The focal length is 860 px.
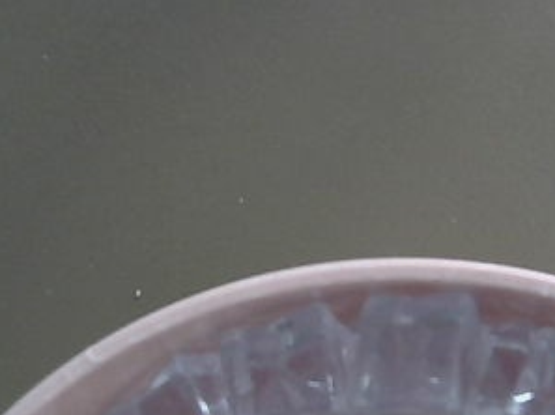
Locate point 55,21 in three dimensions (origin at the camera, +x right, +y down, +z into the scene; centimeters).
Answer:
(-6.4, -5.3, 25.3)

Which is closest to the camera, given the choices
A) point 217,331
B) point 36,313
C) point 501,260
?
point 217,331

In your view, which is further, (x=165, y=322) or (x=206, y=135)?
(x=206, y=135)

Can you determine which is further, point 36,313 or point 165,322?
point 36,313

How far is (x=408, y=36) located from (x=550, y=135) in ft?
0.154

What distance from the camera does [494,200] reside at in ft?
0.770

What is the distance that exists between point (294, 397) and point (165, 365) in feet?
0.085

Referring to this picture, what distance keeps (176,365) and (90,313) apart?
0.285 feet

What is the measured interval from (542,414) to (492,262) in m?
0.077

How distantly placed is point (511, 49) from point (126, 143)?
0.110 metres

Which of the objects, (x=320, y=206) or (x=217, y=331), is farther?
(x=320, y=206)

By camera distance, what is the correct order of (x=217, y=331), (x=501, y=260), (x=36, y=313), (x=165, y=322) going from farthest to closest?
(x=36, y=313) → (x=501, y=260) → (x=217, y=331) → (x=165, y=322)

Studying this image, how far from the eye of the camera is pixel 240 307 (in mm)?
153

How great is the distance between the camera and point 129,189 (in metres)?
0.249

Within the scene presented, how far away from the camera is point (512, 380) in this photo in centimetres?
16.0

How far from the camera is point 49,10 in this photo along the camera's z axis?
0.832 ft

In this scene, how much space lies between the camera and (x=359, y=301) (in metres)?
0.161

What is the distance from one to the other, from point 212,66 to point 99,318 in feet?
0.259

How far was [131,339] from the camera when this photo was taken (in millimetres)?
142

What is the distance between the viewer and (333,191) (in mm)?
240

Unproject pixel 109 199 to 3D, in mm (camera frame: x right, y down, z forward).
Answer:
(-48, -2, 250)

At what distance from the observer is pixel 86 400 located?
0.528ft

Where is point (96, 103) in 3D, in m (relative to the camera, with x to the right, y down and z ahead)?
(-0.052, -0.030, 0.251)
